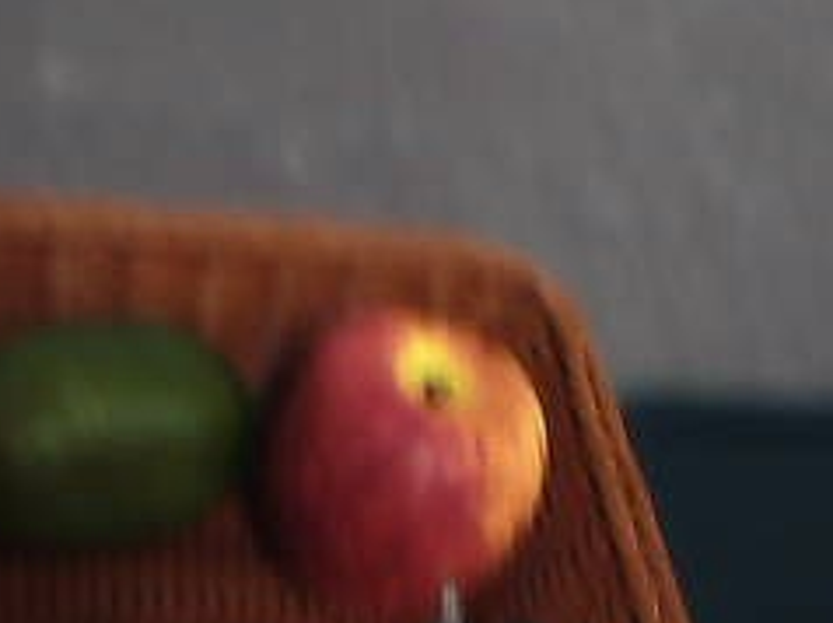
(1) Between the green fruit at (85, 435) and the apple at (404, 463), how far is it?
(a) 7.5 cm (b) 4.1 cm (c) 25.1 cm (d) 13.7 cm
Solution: (a) 7.5 cm
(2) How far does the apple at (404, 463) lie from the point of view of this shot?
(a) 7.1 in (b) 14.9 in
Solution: (b) 14.9 in
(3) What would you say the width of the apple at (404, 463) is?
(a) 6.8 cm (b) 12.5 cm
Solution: (a) 6.8 cm
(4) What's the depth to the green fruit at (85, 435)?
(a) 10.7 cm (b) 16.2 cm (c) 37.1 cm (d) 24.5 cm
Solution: (c) 37.1 cm
